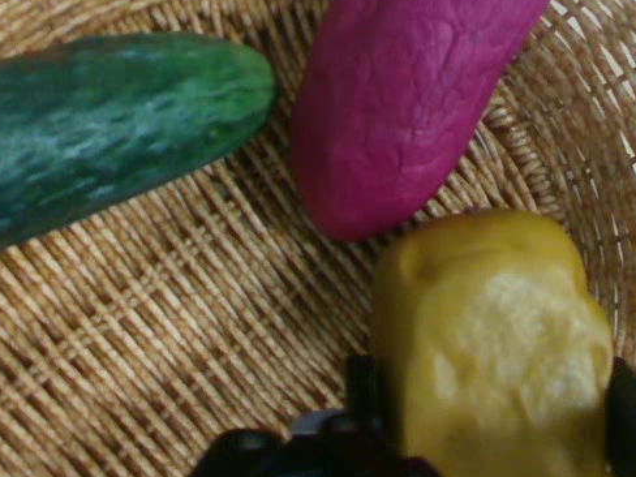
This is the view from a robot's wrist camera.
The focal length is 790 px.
What is the distance between the camera and the spot at pixel (38,445)? Answer: 20.9cm
Give an estimate of the distance between the purple sweet potato @ (420,68) and the spot at pixel (119,434). Answer: 12.2cm
40cm — is the yellow potato @ (498,331) closer than that to the camera? Write 1 for yes and 0 for no. Answer: 1
Which is nearer to the camera, would you say: the spot at pixel (216,95) or the spot at pixel (585,454)? Answer: the spot at pixel (585,454)
Estimate the distance from the camera to the purple sweet potato @ (420,68). Answer: 17.8cm
Is the spot at pixel (124,250) or the dark green cucumber @ (82,136) the nearer one? Answer: the dark green cucumber @ (82,136)
Which is the more faraway one, the spot at pixel (149,426) or the spot at pixel (352,28)? Answer: the spot at pixel (149,426)
Measure how far the yellow potato @ (498,331) and the dark green cucumber @ (82,136) are from each other. Answer: 9.7cm
